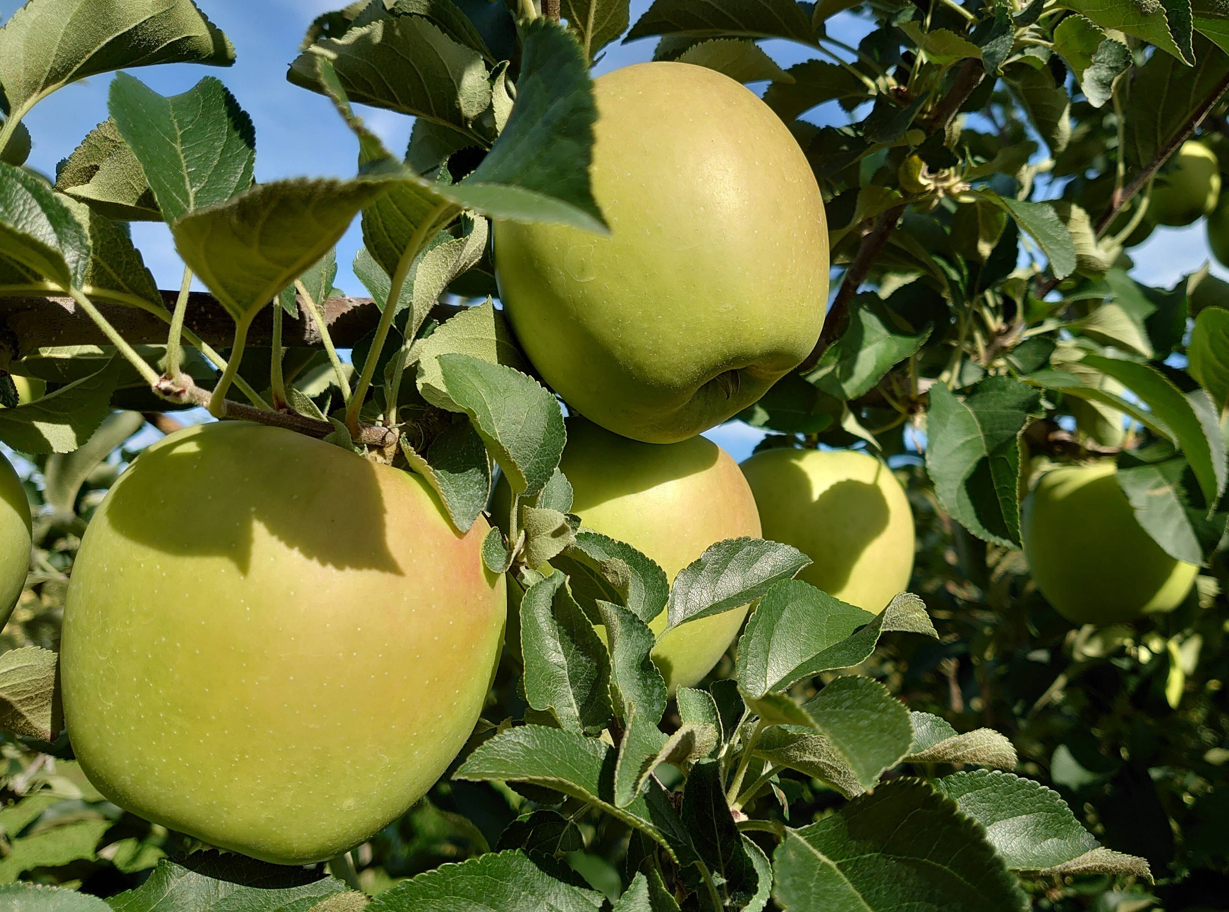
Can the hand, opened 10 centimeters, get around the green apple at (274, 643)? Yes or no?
yes
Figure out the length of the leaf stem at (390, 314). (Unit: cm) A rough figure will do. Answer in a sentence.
From one end to the other, the leaf stem at (390, 314) is roughly 5 centimeters.
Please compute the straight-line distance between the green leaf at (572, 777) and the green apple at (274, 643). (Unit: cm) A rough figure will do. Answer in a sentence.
The Euclidean distance from the green leaf at (572, 777) to the green apple at (274, 643) measures 6 centimeters.
